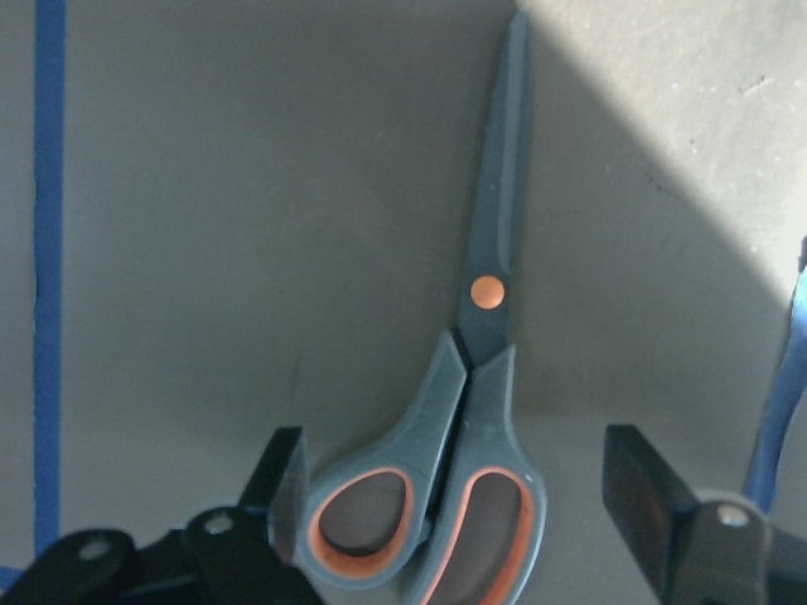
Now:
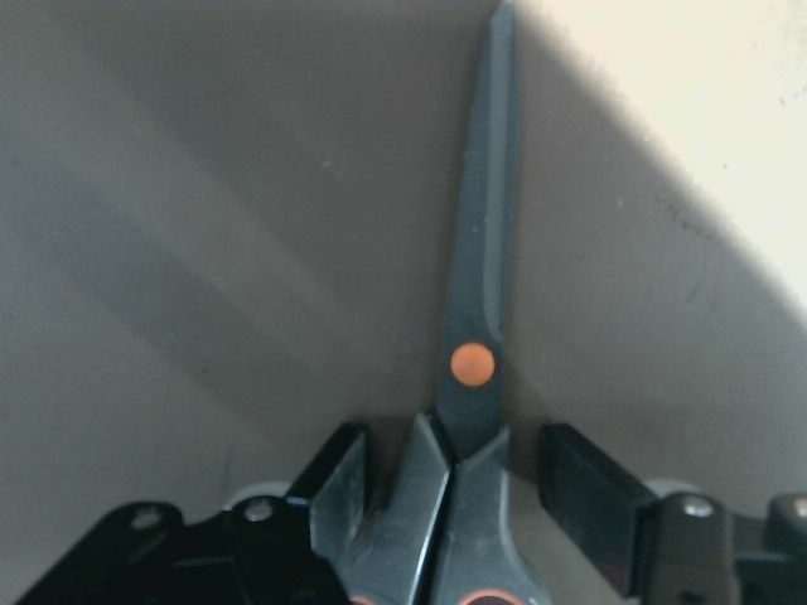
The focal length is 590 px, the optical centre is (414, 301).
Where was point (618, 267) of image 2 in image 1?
[604, 220]
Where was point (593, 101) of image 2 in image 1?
[588, 88]
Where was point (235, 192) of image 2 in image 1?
[309, 155]
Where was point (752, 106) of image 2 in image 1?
[715, 94]
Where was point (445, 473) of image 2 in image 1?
[464, 375]
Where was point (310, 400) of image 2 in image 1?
[362, 317]
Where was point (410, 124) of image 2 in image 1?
[445, 104]
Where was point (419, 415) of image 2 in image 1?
[445, 330]
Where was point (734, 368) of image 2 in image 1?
[695, 303]
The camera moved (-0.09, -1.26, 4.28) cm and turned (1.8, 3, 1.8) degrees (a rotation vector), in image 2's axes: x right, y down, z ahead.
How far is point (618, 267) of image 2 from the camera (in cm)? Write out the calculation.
Match in image 1: (604, 220)
Lens distortion: small
With the camera's turn undone = (604, 220) rotated by (-1.8, -3, -1.8) degrees = (567, 235)
Disparity in x = 567 - 618 = -51 px
Pixels from centre = 567 - 414 = 153 px
Depth = (focal length * move right - pixels from centre * move ahead) / disparity = (590 * (-0.09) - 153 * 4.28) / (-51) = (-53.1 - 654.84) / (-51) = -707.94 / (-51) = 13.9 cm
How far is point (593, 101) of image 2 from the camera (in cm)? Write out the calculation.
Match in image 1: (588, 88)
Lens distortion: small
With the camera's turn undone = (588, 88) rotated by (-1.8, -3, -1.8) degrees = (547, 107)
Disparity in x = 547 - 593 = -46 px
Pixels from centre = 547 - 414 = 133 px
Depth = (focal length * move right - pixels from centre * move ahead) / disparity = (590 * (-0.09) - 133 * 4.28) / (-46) = (-53.1 - 569.24) / (-46) = -622.34 / (-46) = 13.5 cm
